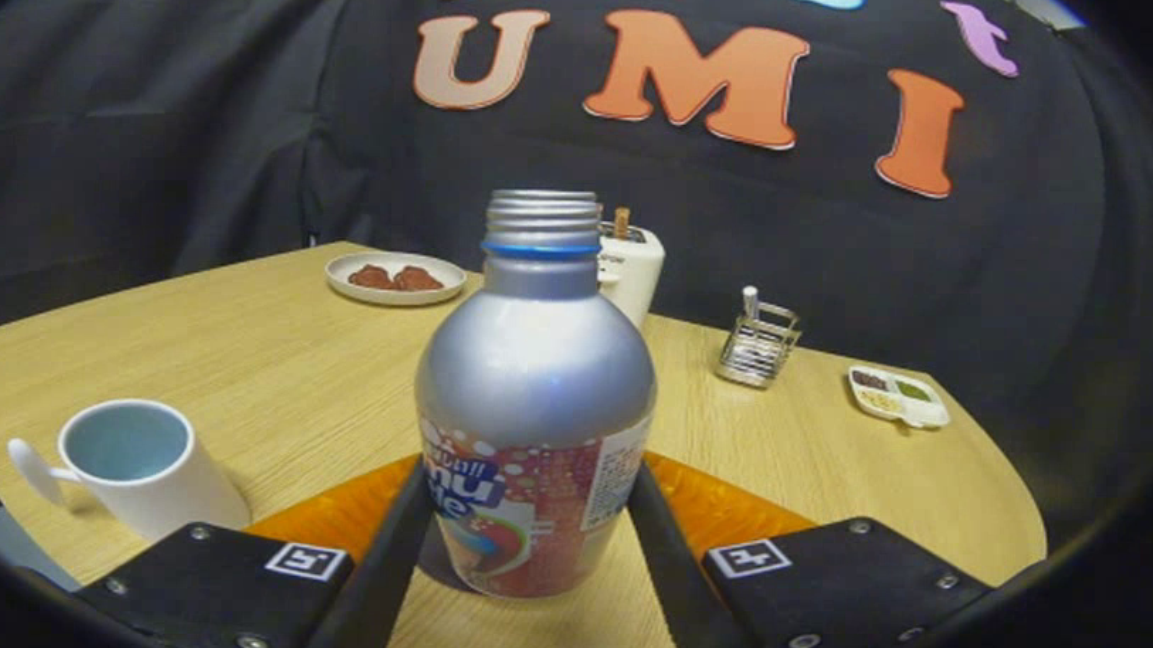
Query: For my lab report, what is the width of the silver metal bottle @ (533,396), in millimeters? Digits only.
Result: 56
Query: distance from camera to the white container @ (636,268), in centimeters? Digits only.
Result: 50.2
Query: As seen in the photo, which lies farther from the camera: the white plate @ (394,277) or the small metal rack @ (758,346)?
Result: white plate
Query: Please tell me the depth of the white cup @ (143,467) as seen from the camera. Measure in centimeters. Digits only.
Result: 16.9
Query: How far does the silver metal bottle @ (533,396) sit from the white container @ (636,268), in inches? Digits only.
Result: 17.1
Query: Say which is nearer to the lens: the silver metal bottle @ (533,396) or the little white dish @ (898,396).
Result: silver metal bottle
